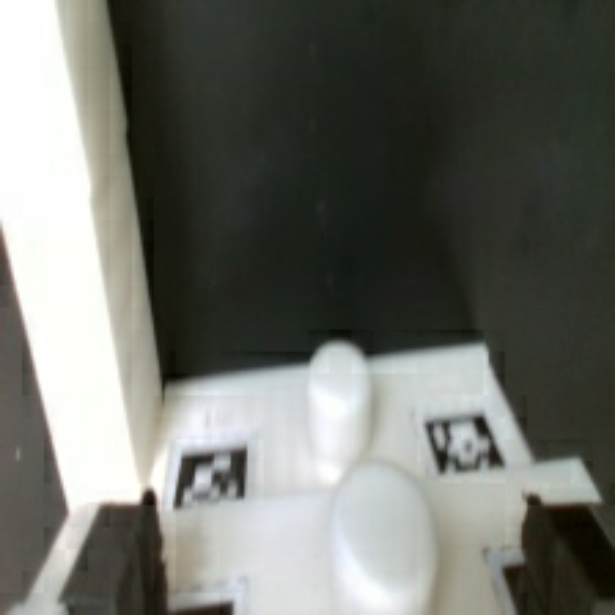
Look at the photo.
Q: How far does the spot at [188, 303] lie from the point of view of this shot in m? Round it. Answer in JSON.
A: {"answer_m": 0.14}
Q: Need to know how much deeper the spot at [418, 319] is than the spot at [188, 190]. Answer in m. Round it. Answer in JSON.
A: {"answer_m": 0.02}
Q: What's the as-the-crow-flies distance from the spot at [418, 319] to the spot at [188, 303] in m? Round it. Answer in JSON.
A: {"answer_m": 0.08}
